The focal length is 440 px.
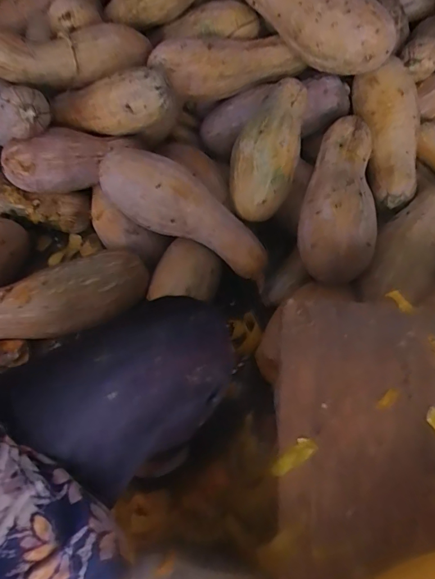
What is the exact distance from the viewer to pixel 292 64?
0.933 m

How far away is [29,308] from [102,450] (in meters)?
0.495

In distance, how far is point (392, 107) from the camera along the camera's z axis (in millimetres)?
874

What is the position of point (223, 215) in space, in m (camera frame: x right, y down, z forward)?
(0.011, -0.137, 0.810)

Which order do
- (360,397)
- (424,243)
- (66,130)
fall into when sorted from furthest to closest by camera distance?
(66,130)
(424,243)
(360,397)

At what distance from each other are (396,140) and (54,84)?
719 millimetres

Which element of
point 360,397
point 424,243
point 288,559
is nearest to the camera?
point 288,559

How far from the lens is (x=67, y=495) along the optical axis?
36.0 cm

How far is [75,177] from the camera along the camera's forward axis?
2.930ft

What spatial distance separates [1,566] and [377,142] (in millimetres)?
883

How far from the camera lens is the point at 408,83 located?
0.866 meters

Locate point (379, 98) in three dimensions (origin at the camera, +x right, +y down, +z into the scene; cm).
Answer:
(32.2, -38.1, 87.1)

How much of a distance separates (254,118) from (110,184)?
1.004 ft

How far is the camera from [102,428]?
1.234 ft

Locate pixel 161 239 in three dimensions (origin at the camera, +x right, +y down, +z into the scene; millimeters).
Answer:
(-114, -100, 884)

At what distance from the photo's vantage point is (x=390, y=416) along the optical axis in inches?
18.35

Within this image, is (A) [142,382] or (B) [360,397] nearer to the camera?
(A) [142,382]

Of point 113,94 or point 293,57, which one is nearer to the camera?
point 113,94

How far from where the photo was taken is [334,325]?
516mm

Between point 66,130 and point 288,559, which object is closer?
point 288,559

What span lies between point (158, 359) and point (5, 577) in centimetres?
18.9

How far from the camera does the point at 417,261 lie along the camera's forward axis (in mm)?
765

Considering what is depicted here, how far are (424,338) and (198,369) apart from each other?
285mm
